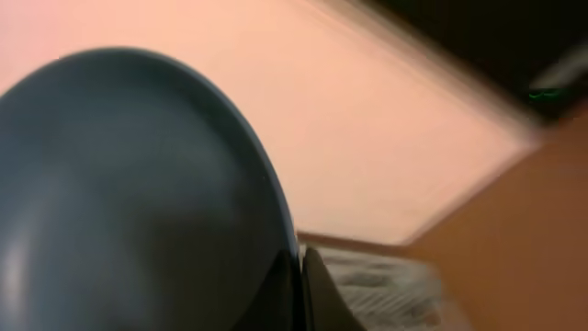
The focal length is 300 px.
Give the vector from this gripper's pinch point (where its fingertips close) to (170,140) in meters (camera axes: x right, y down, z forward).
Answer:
(-0.060, -0.047, 0.052)

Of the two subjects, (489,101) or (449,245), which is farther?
(449,245)

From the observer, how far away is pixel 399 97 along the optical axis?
429mm

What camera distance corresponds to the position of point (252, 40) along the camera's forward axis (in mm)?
330

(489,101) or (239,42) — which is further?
(489,101)

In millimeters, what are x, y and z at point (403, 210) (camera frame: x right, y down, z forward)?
(232, 95, 614)

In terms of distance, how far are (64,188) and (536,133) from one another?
0.69 metres

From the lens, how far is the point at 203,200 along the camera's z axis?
14.2cm

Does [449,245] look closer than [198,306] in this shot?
No

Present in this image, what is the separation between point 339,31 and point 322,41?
0.02 meters

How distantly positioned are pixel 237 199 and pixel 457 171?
551 mm

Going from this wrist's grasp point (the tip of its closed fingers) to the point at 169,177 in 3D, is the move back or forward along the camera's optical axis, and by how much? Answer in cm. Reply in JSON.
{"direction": "forward", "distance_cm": 5.2}

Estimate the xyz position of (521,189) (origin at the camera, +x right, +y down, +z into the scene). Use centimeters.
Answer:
(41.6, 4.7, 53.4)

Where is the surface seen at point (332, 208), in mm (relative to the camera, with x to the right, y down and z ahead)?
(76, 82, 553)

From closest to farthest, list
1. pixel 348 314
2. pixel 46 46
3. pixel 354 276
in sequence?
1. pixel 348 314
2. pixel 46 46
3. pixel 354 276

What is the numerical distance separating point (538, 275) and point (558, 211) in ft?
0.36

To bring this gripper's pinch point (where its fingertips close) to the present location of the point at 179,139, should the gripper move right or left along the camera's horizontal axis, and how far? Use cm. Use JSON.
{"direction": "left", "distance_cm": 5.5}

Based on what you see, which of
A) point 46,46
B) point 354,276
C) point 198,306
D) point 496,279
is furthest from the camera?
point 496,279

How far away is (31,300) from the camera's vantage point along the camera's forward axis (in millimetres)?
151

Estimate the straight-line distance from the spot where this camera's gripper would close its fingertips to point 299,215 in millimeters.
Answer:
452

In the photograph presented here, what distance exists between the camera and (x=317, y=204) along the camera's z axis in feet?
1.75

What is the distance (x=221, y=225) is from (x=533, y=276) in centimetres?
57.9

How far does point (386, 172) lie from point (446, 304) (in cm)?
27.7

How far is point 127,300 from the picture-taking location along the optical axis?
0.14 m

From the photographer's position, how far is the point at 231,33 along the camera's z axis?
1.049 ft

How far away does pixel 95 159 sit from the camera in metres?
0.15

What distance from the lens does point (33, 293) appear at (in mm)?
151
